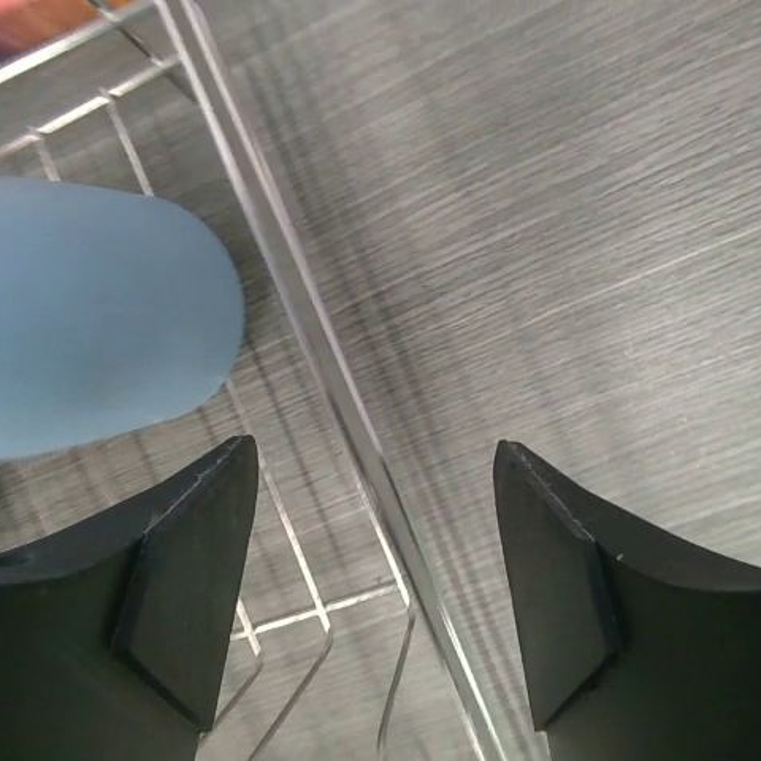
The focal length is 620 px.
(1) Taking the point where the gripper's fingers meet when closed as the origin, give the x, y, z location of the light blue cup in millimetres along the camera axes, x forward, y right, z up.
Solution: -22, -66, 31
